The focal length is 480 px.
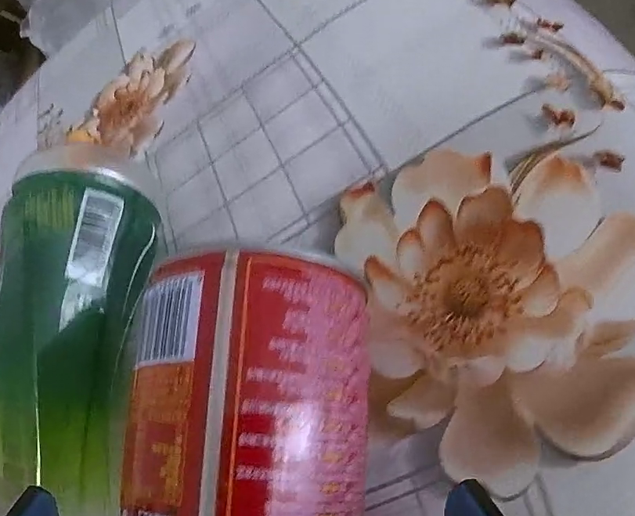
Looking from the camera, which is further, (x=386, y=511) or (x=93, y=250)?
(x=93, y=250)

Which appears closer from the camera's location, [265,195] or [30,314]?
[30,314]

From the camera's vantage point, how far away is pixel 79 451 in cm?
14.1

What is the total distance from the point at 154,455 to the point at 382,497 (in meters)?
0.074

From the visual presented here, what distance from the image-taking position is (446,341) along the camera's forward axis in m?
0.143

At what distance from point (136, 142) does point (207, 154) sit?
0.063 meters

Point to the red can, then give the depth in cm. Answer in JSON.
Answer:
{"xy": [247, 434], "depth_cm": 9.3}

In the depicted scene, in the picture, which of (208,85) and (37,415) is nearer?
(37,415)

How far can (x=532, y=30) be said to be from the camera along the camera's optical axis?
174 millimetres

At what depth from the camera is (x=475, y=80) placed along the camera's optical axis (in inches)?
6.84

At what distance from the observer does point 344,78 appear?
20.4 centimetres

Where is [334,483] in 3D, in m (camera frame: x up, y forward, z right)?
(-0.049, 0.097, 0.005)

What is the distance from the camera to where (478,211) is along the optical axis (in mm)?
154

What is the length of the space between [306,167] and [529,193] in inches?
3.47

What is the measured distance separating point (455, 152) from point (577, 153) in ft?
0.145

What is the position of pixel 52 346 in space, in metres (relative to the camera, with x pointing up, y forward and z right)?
(-0.028, 0.146, -0.091)

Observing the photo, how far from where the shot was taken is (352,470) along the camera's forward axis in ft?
0.340

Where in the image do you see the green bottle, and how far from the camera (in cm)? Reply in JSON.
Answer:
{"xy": [65, 341], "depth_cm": 14.9}

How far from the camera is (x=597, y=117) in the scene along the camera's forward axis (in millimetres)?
148
